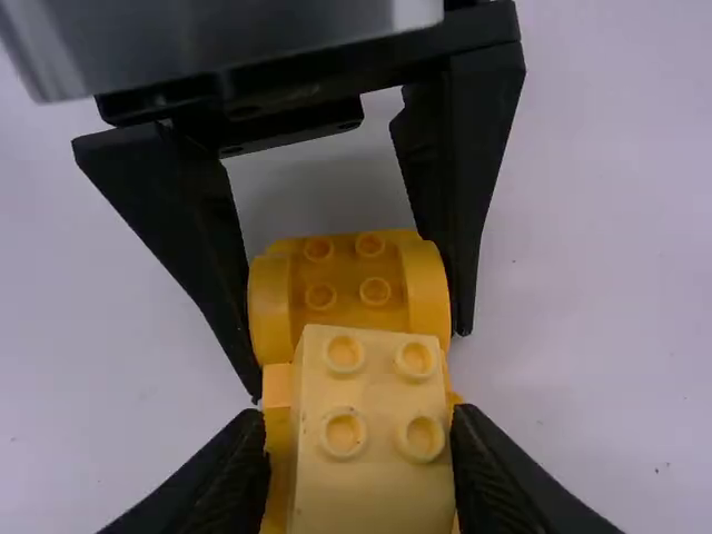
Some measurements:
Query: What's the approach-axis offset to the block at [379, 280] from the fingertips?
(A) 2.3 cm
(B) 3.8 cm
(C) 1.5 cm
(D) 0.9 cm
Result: (B) 3.8 cm
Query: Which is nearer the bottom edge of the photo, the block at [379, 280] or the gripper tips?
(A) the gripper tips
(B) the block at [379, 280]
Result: (A) the gripper tips
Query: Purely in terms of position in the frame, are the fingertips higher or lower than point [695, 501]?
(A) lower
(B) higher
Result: (B) higher
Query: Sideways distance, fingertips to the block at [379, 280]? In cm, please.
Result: 0.5 cm right.
